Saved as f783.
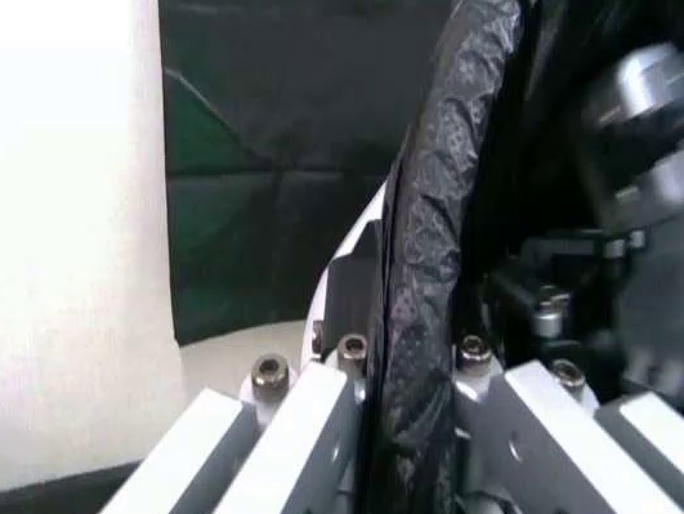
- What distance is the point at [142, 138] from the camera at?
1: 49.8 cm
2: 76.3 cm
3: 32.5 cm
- 3
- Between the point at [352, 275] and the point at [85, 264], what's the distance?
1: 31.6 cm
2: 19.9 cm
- 1
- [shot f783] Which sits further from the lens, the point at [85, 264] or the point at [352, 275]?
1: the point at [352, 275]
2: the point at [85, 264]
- 2
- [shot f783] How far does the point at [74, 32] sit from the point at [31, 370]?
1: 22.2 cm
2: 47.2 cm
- 1
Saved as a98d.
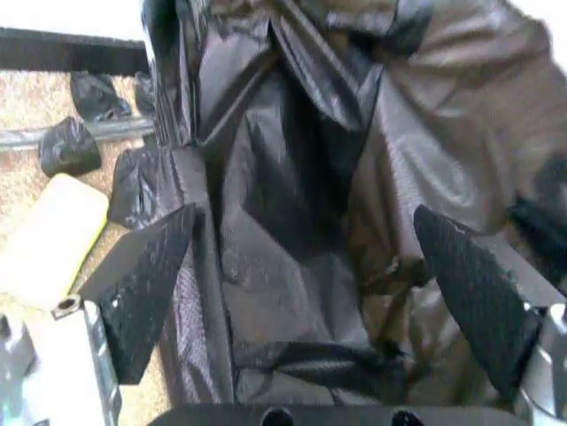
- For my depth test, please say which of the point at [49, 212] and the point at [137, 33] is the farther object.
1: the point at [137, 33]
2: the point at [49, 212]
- 1
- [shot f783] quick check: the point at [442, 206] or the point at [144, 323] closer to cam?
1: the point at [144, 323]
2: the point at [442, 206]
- 2
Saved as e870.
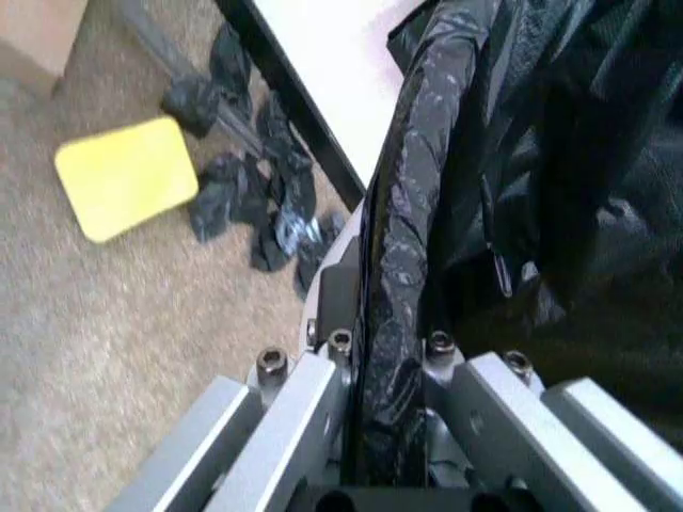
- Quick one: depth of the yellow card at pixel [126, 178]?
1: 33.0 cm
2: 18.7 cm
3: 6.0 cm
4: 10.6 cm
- 1
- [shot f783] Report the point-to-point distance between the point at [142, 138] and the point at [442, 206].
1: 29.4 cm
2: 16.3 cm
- 1
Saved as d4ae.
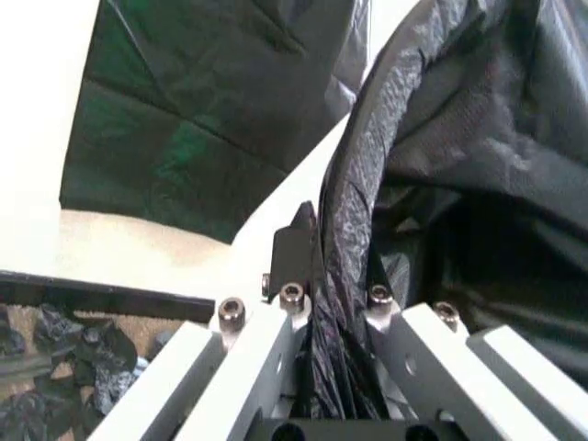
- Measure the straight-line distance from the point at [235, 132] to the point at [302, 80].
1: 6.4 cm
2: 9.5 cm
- 2
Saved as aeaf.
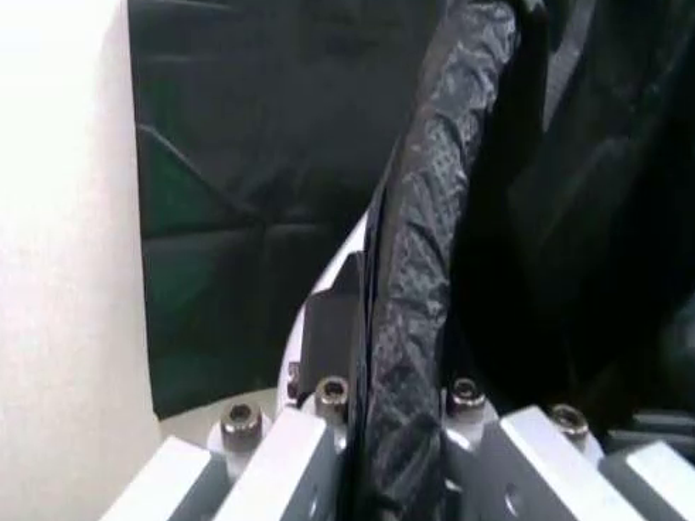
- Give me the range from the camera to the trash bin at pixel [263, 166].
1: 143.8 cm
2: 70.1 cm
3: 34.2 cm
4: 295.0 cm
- 3
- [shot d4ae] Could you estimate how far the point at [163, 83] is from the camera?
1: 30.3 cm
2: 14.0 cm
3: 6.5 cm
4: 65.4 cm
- 1
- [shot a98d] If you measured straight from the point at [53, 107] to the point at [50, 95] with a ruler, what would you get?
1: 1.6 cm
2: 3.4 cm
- 1
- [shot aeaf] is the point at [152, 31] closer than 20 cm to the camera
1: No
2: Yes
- 1
